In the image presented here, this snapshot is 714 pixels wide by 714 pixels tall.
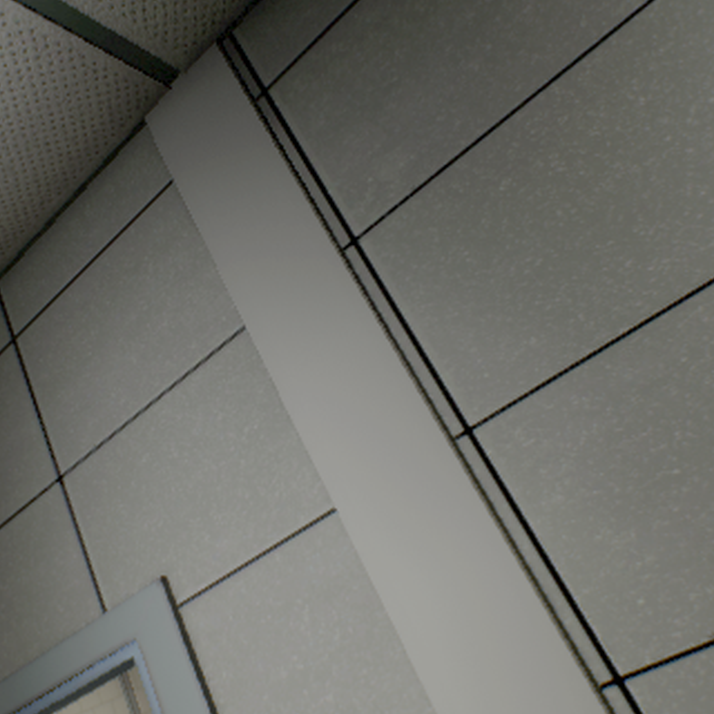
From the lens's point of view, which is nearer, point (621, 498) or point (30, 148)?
point (621, 498)

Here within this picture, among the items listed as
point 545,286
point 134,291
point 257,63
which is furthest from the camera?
point 134,291

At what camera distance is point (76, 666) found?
1881 mm

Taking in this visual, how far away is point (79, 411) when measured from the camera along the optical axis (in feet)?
6.52

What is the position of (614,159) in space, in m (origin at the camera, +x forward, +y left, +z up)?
(1.36, -0.47, 0.37)

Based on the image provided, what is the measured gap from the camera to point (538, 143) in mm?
1429

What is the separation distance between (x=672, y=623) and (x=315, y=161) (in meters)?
1.16

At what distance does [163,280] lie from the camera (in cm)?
187

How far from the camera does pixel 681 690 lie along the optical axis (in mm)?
1264

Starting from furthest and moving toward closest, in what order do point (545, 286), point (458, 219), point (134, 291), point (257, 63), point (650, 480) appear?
point (134, 291)
point (257, 63)
point (458, 219)
point (545, 286)
point (650, 480)

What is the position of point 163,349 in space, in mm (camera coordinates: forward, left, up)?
(1850, 519, 23)

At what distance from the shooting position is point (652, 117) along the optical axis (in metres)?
1.34

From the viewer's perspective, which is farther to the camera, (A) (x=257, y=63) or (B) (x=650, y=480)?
(A) (x=257, y=63)

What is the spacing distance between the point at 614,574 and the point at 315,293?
31.5 inches

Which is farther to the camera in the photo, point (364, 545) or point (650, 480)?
point (364, 545)

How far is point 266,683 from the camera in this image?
163 cm

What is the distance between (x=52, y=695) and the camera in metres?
1.95

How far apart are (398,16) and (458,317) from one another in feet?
2.30

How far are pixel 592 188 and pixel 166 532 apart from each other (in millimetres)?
1271

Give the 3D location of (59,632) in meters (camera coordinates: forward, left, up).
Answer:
(1.96, 0.84, -0.77)

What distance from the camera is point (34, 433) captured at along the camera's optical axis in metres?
2.07

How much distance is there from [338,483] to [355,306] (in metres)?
0.38

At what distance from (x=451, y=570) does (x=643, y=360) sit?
52 centimetres
